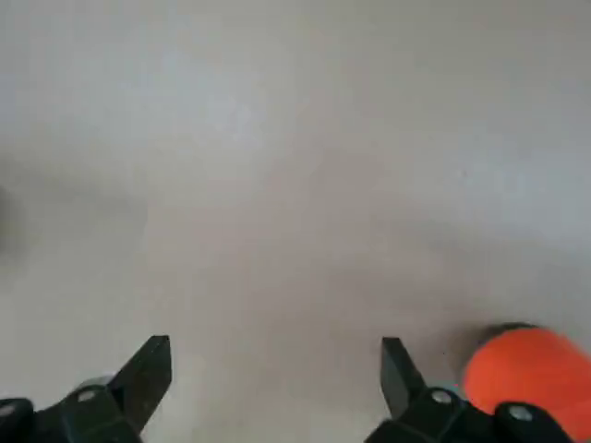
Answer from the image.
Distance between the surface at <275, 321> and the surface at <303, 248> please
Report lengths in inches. 5.0 in
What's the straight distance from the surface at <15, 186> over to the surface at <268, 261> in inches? 16.3 in
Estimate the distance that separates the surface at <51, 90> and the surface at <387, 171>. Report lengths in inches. 20.1 in
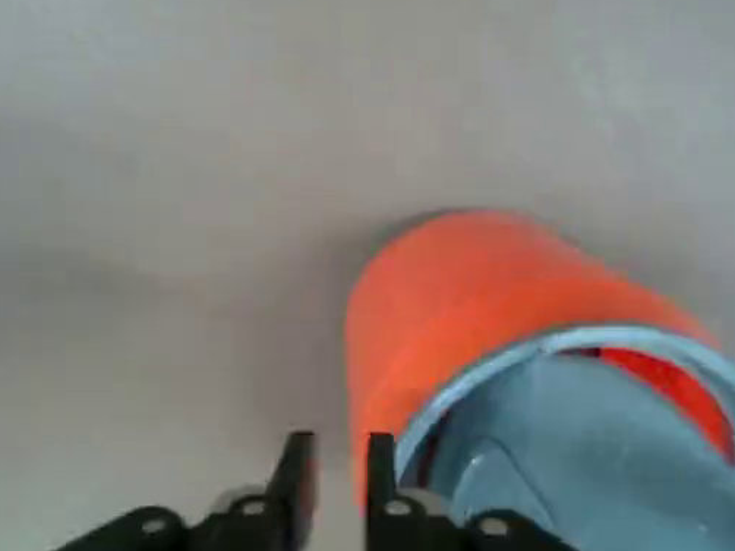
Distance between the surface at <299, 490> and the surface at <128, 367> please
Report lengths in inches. 13.1 in
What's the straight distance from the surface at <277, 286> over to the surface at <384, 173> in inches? 4.4 in
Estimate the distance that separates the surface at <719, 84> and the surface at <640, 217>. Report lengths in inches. 4.0 in
